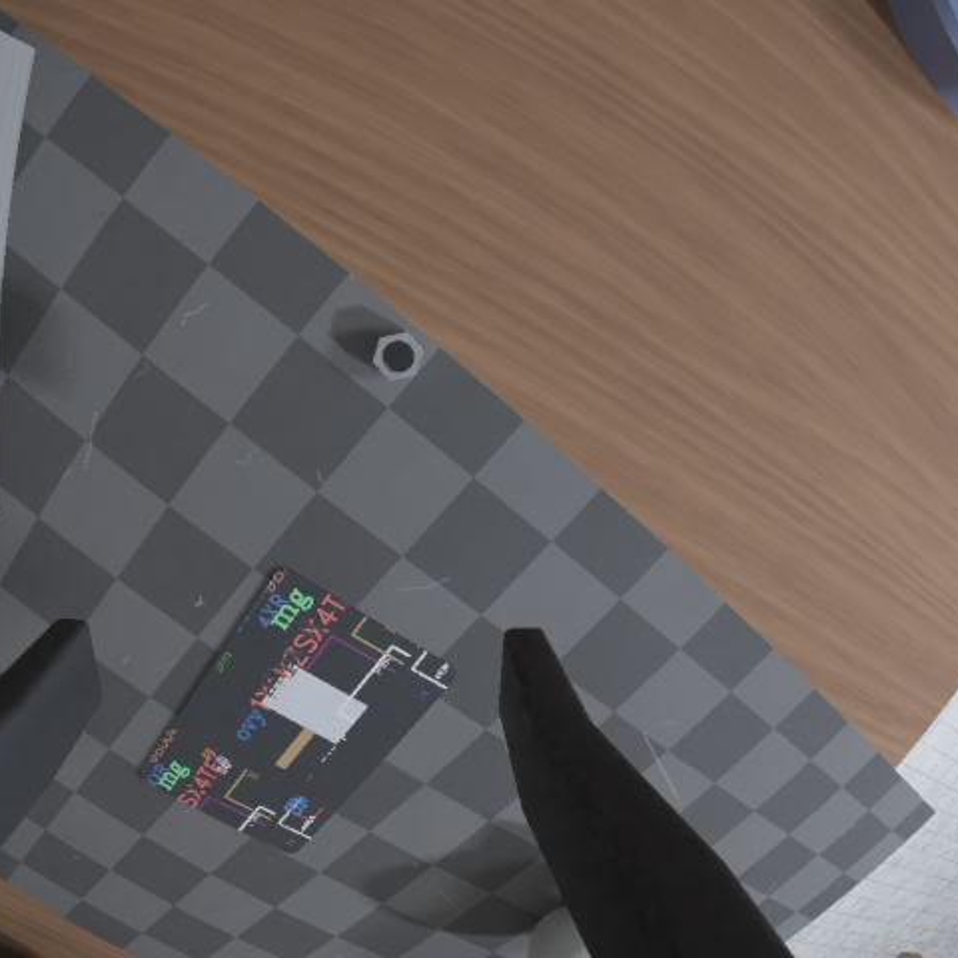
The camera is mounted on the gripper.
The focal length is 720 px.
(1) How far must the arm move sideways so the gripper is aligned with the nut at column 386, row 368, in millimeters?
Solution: 17 millimeters right
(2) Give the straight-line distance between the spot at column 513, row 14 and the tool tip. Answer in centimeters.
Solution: ~14.4 centimeters
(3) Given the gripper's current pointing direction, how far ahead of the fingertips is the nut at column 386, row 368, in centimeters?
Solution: ~4.3 centimeters
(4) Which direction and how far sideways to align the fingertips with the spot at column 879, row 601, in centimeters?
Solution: 16.4 centimeters right
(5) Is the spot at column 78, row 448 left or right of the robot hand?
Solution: left
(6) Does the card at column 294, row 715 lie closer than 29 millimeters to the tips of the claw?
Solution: no
